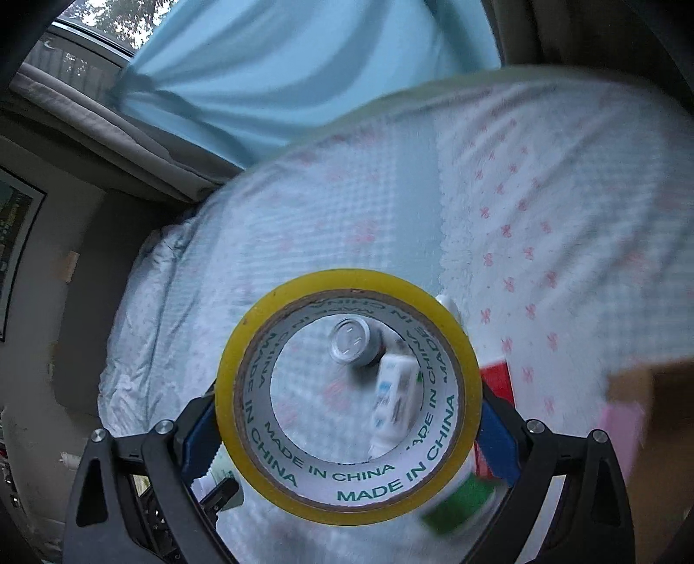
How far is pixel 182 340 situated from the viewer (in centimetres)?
58.0

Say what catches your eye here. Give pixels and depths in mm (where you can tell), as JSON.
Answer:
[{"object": "can", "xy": [350, 341], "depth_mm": 261}, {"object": "bottle", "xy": [397, 399], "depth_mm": 219}, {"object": "yellow tape roll", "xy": [278, 486], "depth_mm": 76}, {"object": "light blue curtain", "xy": [304, 65]}]

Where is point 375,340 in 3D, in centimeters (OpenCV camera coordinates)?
(2.8, 4.5, 26.0)

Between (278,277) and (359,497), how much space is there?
1.167 ft

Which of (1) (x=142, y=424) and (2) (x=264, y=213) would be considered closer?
(2) (x=264, y=213)

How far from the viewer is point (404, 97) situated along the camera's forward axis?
37.2cm

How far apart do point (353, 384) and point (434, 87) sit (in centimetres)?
47.8

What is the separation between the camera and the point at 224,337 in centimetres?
45.0

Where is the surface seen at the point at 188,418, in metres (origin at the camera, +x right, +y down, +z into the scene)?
(-0.054, 0.042, 0.072)

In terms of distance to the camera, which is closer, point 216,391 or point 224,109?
point 216,391

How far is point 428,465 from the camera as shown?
3.27 inches

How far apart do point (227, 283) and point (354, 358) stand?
35.9 cm

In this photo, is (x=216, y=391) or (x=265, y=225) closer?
(x=216, y=391)

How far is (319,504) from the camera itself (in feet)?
0.247

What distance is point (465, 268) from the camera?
0.241 meters

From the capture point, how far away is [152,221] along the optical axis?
886mm

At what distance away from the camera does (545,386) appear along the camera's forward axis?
165mm

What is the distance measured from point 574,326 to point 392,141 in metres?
0.342
